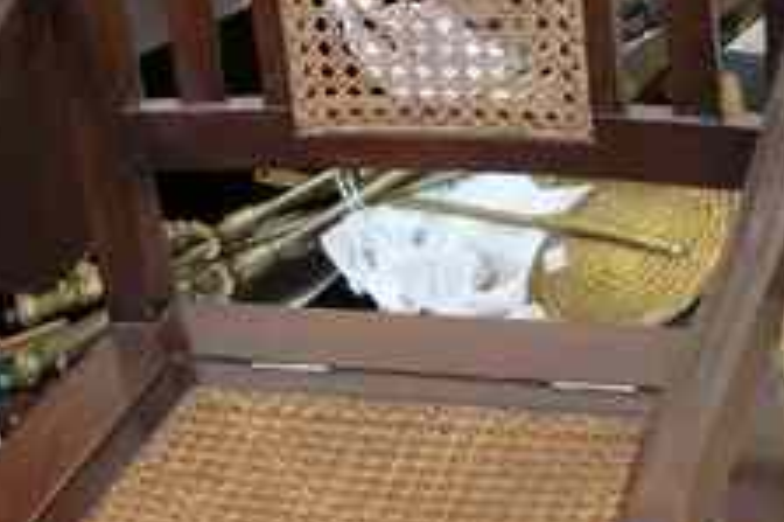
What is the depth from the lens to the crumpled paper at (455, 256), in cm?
170.9
